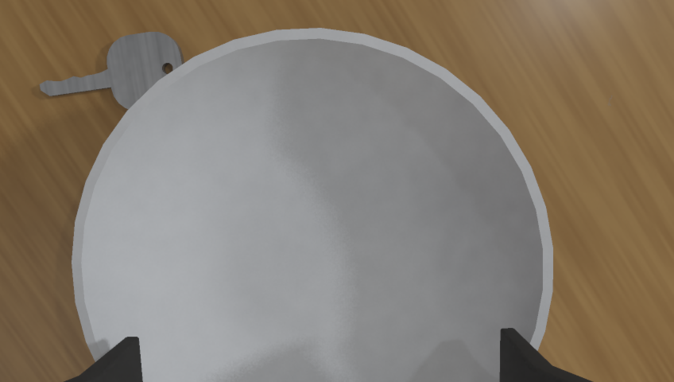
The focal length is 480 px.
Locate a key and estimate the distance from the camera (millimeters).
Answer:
[126, 68], 173 millimeters

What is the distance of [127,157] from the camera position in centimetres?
14.9

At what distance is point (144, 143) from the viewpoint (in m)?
0.151

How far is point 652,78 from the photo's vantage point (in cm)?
17.0

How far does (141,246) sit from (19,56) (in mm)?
86

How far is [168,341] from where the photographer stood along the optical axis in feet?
0.548

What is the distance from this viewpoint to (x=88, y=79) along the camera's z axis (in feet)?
0.571

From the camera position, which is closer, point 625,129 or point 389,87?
point 389,87

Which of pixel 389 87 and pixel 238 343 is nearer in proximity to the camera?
pixel 389 87

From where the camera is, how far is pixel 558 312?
7.08 inches

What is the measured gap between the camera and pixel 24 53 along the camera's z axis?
0.176m

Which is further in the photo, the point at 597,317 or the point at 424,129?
the point at 597,317

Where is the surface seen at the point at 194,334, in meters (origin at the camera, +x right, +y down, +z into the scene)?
(-0.051, 0.052, 0.172)

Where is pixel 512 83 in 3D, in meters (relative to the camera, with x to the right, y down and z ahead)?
(0.063, -0.038, 0.172)

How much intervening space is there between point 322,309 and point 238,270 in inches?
1.36

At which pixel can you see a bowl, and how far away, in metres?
[311, 220], 0.175 metres

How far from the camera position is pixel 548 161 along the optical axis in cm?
17.4

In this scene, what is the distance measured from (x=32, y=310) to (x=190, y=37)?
0.122 metres

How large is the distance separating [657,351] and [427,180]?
11.0cm
